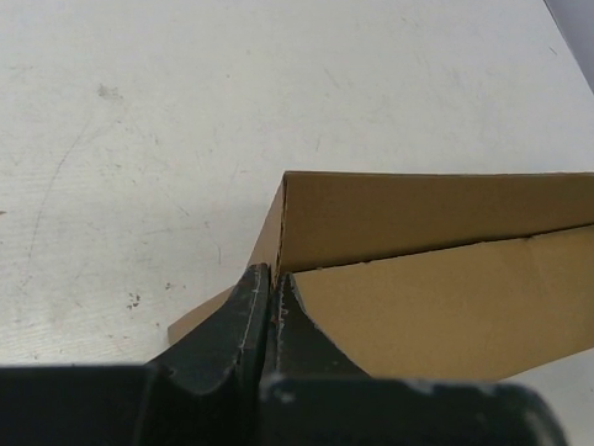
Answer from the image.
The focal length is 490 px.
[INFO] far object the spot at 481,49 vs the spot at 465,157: spot at 481,49
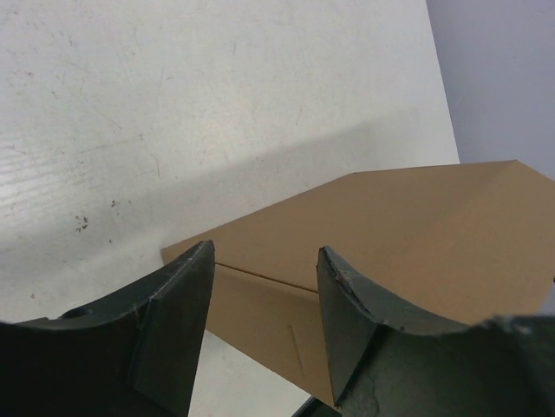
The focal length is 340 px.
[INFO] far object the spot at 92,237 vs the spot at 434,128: spot at 434,128
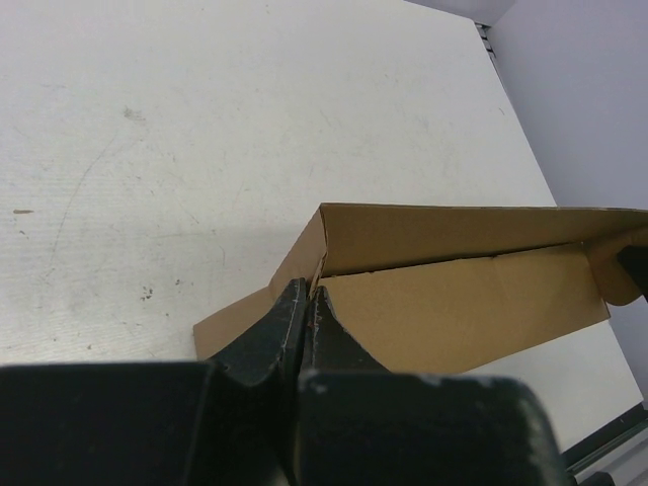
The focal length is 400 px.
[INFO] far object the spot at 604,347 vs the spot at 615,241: spot at 604,347
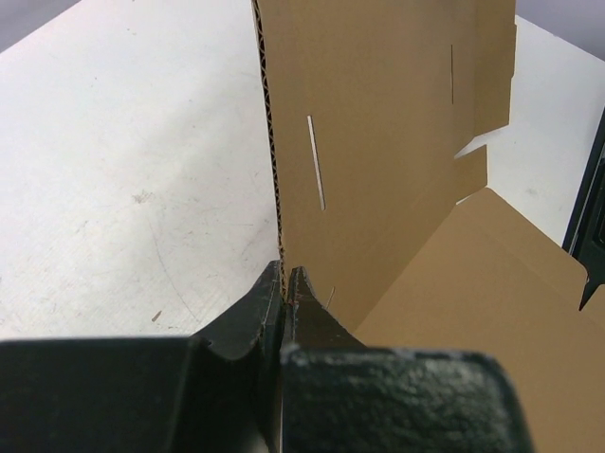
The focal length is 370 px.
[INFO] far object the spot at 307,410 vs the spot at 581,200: spot at 581,200
